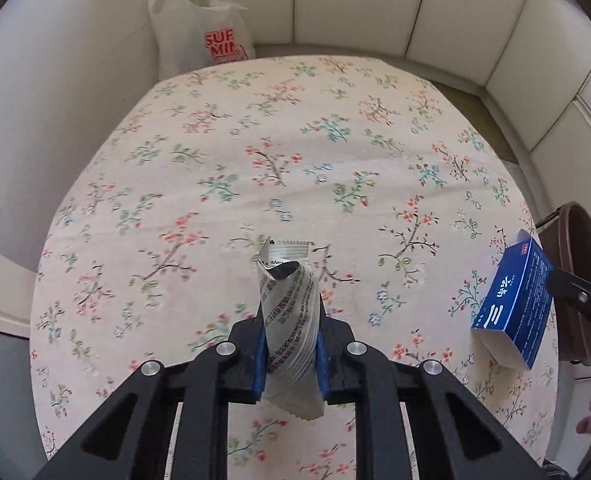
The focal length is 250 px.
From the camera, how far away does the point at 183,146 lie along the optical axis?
0.221 metres

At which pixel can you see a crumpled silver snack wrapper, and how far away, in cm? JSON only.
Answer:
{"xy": [290, 296], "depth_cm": 7.7}

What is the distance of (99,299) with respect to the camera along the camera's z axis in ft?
0.515

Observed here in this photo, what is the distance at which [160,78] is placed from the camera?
51.4 cm

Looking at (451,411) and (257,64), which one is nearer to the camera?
(451,411)

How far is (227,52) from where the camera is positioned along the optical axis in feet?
1.685

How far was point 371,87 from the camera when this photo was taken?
271mm

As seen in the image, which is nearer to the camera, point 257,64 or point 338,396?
point 338,396

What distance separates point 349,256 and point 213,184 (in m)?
0.128

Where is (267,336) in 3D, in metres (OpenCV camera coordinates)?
(-0.010, 0.033, 0.081)

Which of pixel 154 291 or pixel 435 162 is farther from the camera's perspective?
pixel 435 162

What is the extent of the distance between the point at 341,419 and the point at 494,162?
1.098 ft

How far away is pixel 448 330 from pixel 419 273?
5.4 cm

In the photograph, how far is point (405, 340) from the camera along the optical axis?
0.514ft

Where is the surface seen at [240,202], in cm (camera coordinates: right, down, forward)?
(-4.4, -3.0, 19.6)

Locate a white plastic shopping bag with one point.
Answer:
(201,27)

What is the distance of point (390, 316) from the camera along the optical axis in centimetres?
16.4

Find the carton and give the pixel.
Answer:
(512, 301)

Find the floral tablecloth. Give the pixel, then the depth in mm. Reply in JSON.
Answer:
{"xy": [255, 156], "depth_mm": 216}

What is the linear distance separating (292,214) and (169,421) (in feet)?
0.532

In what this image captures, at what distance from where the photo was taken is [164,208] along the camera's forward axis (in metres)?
0.193
